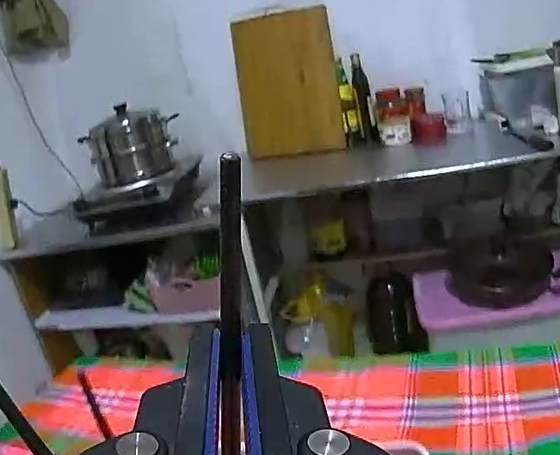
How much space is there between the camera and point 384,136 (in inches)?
59.17

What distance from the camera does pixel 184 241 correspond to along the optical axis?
1.428 meters

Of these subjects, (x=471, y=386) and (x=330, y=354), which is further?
(x=330, y=354)

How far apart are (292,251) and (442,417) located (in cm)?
117.3

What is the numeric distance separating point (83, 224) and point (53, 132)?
0.449m

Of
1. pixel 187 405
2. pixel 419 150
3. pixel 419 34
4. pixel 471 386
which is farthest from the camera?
pixel 419 34

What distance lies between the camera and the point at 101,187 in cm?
146.3

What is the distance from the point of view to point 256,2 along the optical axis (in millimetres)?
1545

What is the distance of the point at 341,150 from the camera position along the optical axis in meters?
1.543

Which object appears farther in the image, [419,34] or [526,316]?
[419,34]

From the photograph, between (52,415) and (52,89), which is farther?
(52,89)

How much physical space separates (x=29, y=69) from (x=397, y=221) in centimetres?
133.8

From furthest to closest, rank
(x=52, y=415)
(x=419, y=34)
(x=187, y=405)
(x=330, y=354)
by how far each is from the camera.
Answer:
(x=330, y=354) → (x=419, y=34) → (x=52, y=415) → (x=187, y=405)

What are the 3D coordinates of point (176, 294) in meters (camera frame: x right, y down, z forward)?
(-0.275, 0.181, 1.395)

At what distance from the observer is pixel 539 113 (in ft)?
4.216

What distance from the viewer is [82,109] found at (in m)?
1.751

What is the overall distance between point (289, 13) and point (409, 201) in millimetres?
671

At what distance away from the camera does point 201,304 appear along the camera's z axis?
1.399m

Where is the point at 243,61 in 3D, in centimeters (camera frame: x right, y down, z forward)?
(-10.8, -51.8, 159.9)

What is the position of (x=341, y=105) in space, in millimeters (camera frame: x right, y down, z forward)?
(191, -367, 1569)

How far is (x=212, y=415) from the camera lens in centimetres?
8.8

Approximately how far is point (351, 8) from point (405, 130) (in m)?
0.411

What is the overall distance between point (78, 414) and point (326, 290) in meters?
1.200
